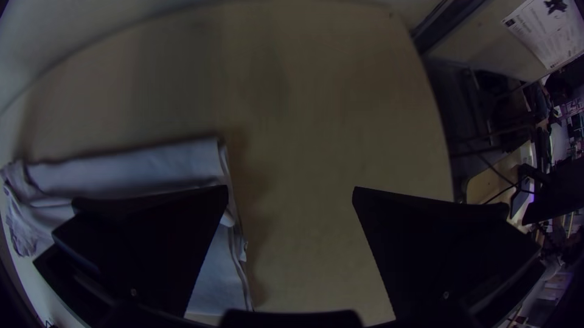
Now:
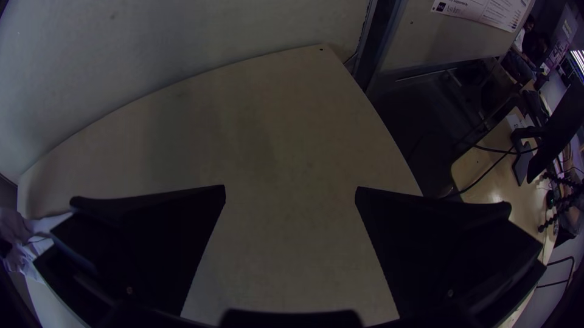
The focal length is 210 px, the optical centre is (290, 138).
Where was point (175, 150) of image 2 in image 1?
[180, 108]
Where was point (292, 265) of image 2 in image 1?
[318, 281]
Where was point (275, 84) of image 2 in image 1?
[335, 42]
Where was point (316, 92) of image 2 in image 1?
[382, 68]
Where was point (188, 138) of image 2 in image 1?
[201, 93]
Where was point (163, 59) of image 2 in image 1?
out of view
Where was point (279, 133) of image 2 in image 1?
[333, 113]
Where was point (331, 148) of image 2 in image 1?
[389, 149]
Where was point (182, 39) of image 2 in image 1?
out of view
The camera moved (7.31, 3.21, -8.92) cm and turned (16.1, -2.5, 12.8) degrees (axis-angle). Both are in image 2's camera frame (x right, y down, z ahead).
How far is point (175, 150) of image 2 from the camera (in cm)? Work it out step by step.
In image 1: (180, 108)
Lens distortion: too large to triangulate
Depth: about 29.3 cm
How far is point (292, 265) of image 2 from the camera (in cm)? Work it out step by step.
In image 1: (318, 281)
Lens distortion: too large to triangulate
Depth: about 22.4 cm
